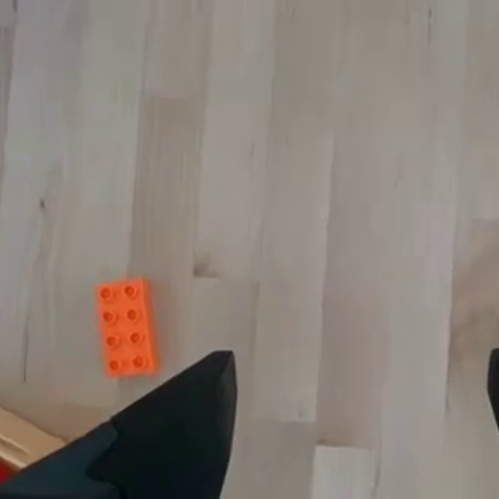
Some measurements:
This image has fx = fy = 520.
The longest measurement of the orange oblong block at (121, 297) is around 6.3cm.
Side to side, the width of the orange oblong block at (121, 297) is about 3.4cm.
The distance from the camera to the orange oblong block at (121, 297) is 35.3cm.
